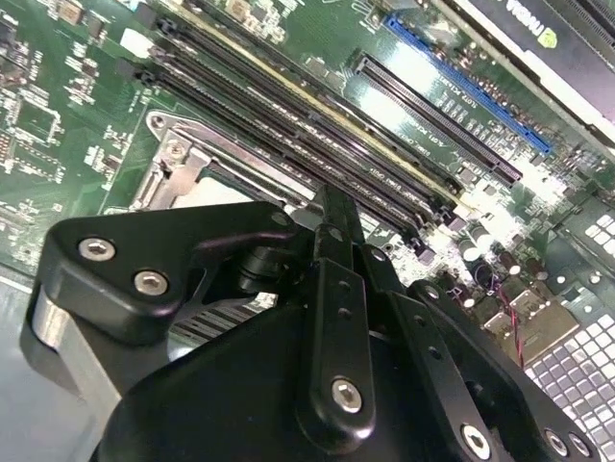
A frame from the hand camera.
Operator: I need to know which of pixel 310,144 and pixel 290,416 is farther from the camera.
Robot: The more distant is pixel 310,144.
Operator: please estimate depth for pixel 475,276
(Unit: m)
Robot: Depth: 0.202 m.
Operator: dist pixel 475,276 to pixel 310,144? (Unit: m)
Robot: Somewhere around 0.113 m.
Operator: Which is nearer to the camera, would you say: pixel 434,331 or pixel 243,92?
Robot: Pretty sure it's pixel 434,331.
